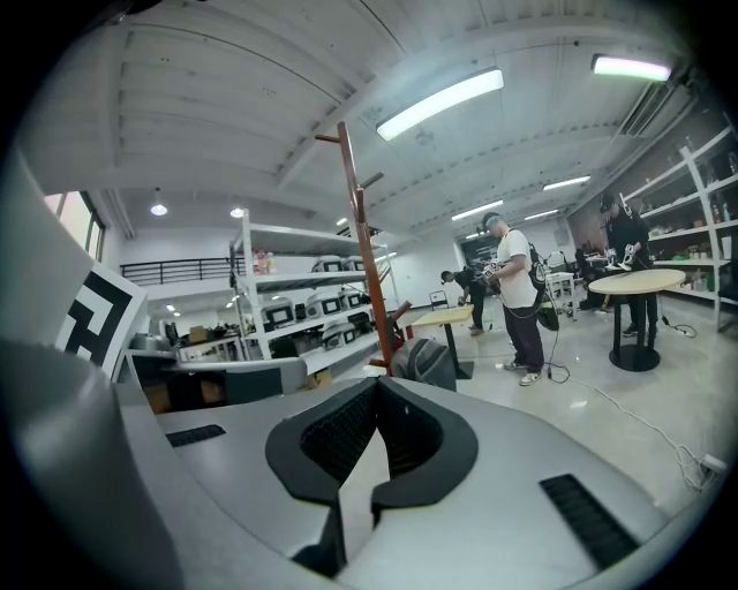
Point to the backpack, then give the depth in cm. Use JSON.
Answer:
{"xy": [426, 361], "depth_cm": 38.2}

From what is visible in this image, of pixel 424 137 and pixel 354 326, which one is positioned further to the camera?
pixel 354 326

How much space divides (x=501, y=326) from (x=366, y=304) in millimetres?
2565

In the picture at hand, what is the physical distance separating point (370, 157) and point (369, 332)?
7.724ft

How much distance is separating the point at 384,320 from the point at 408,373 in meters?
0.153

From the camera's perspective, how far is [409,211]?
12.326 feet

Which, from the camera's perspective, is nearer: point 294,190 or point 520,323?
point 520,323

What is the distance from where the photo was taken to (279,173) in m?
1.705

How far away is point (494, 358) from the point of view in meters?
1.863

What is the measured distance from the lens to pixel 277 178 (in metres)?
1.742

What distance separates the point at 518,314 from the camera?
1254mm

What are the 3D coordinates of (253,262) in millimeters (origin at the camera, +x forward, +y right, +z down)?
(1100, -897, -226)

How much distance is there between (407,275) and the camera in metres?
5.590

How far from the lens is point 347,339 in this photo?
75.58 inches

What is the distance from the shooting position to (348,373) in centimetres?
219.4

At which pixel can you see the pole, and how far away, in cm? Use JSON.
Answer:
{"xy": [367, 255], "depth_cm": 43.0}

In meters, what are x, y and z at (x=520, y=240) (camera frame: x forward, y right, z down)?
(1.131, 1.156, -0.426)

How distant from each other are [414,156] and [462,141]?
69.8cm

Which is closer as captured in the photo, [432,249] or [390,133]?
[390,133]
